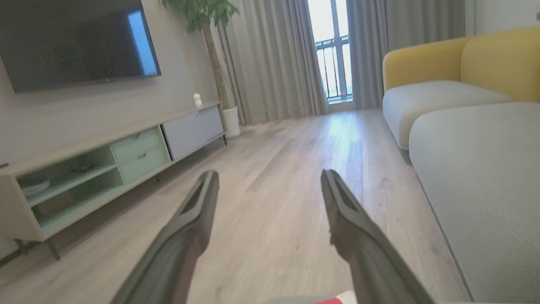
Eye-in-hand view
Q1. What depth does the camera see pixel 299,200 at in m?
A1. About 1.46 meters

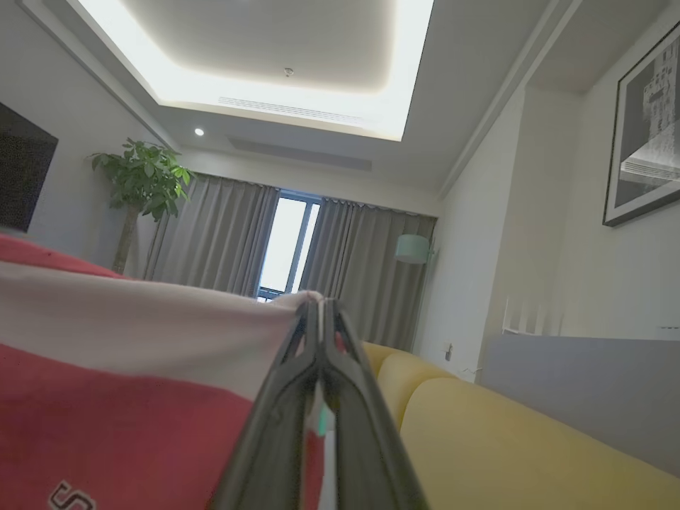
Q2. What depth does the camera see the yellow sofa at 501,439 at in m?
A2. About 0.61 meters

